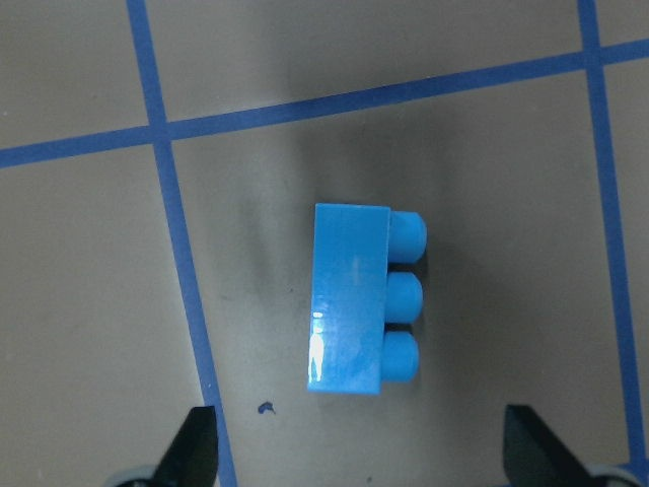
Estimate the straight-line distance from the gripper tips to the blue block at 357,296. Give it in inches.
2.9

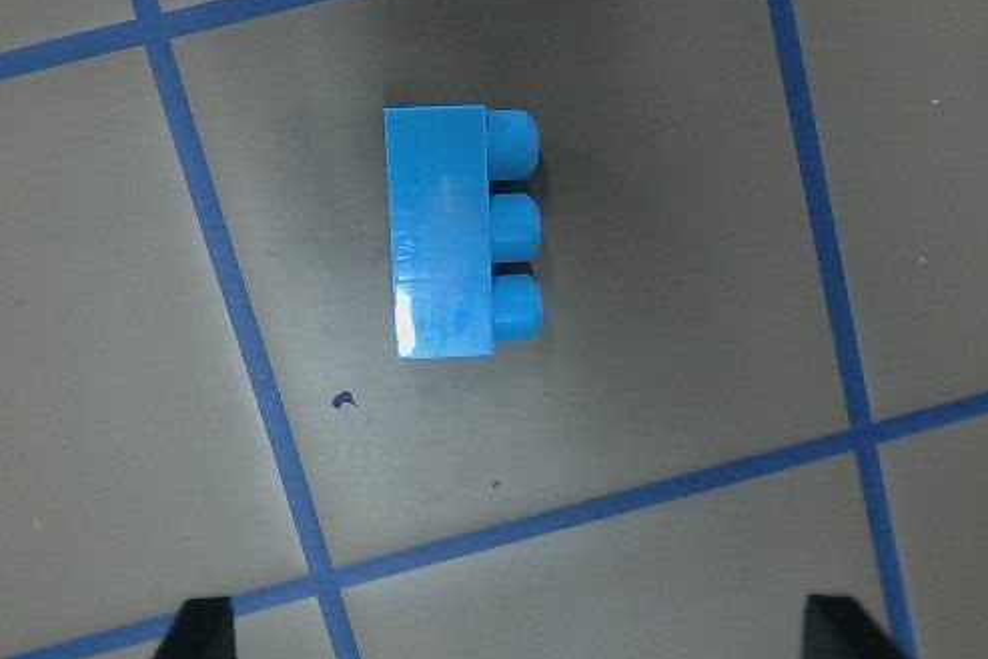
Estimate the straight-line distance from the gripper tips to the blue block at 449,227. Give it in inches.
7.8

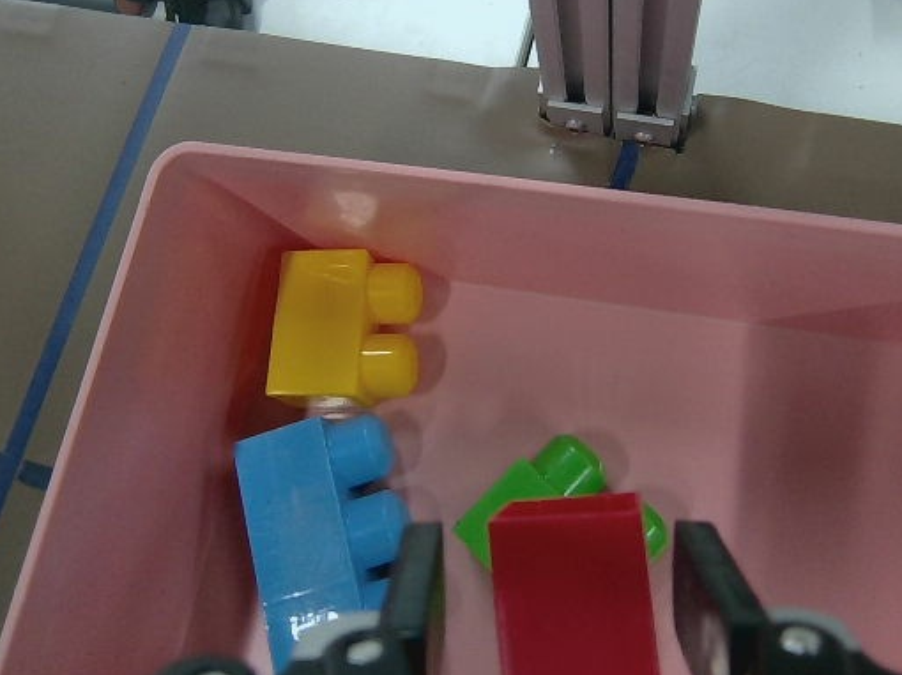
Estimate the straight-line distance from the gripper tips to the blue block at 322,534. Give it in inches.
7.2

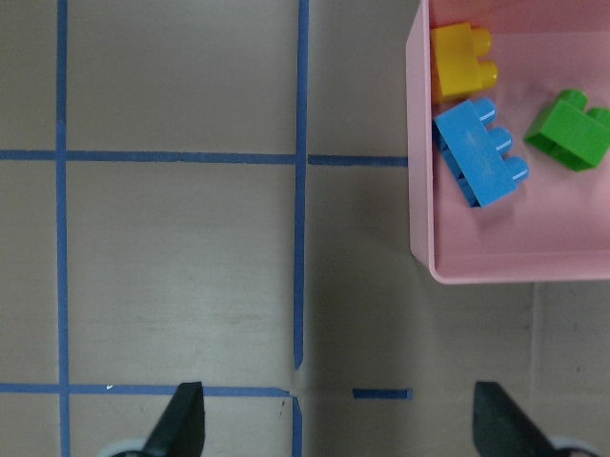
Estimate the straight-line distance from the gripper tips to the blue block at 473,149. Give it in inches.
12.3

